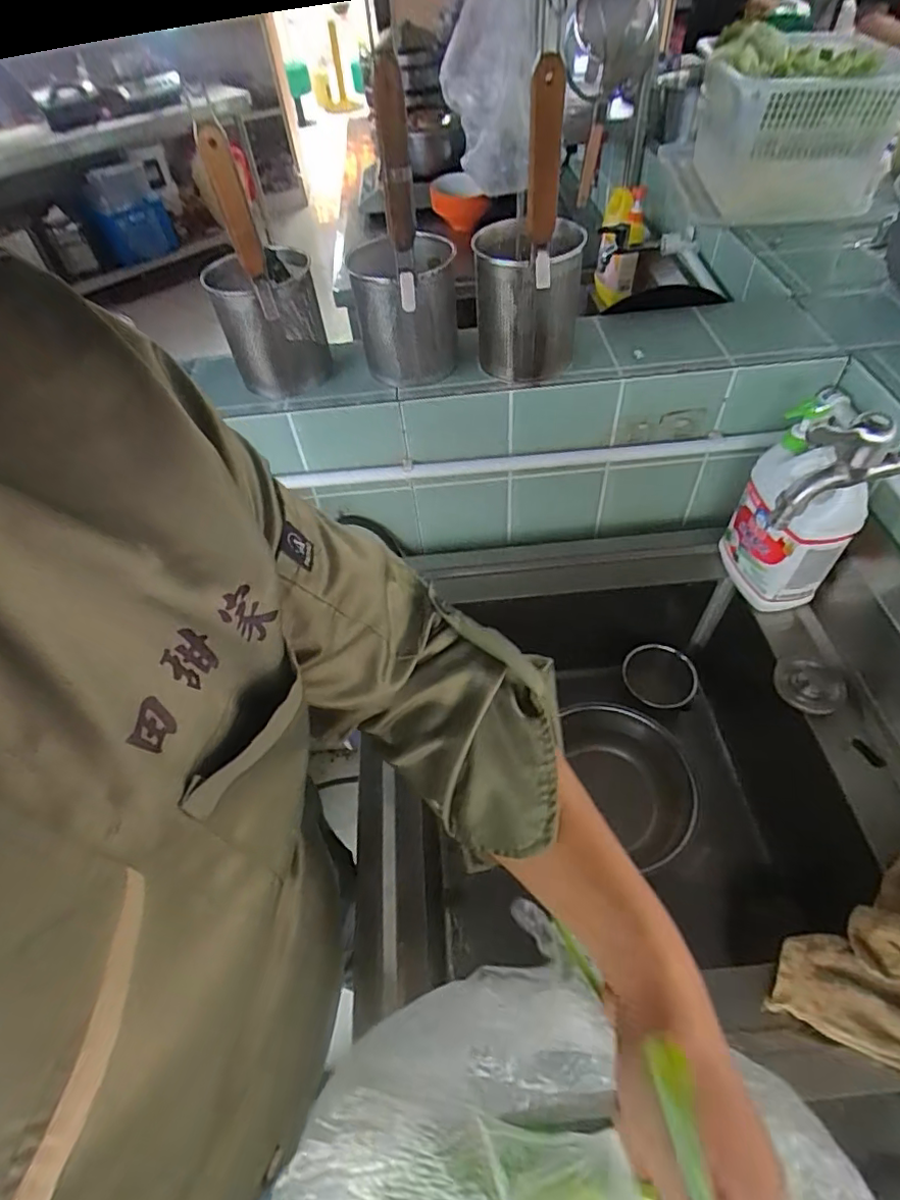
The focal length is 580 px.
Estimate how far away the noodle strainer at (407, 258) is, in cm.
69.7
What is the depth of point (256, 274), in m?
0.66
